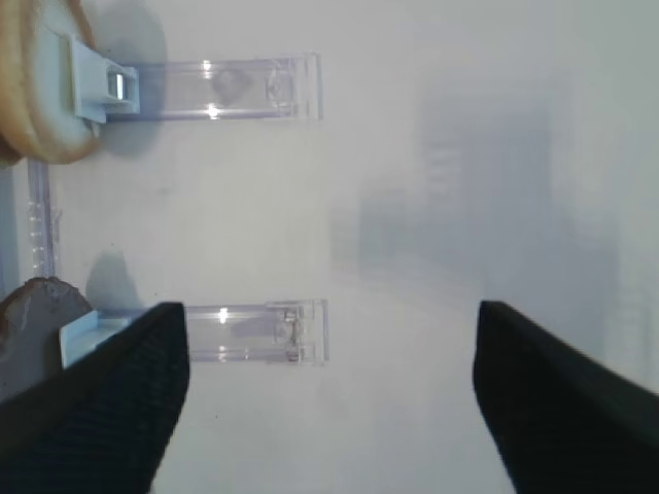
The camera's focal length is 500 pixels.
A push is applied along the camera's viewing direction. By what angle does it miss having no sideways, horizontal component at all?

Approximately 8°

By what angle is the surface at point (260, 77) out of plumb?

Approximately 90°

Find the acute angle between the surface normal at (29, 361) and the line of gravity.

Approximately 88°

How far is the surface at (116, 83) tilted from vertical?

Approximately 6°

